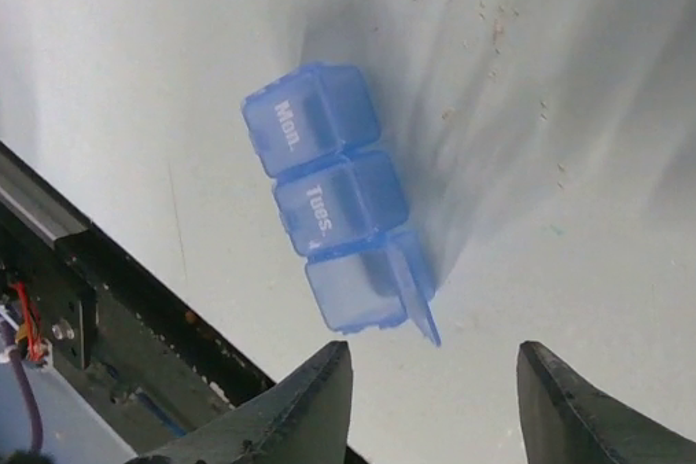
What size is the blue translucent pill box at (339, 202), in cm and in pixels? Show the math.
True size ≈ 8.7 cm
Edges: (294, 71), (382, 327)
Size in the image = √((382 - 294)² + (327 - 71)²) = 271 px
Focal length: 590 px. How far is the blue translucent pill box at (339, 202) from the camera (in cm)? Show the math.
Distance from the camera = focal length × true size / size in the image = 590 × 8.7 / 271 = 18.9 cm
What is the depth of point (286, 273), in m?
0.251
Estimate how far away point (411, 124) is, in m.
0.191
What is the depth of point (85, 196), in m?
0.322
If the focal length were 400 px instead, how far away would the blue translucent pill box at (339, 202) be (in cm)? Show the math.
Distance from the camera = focal length × true size / size in the image = 400 × 8.7 / 271 = 12.8 cm
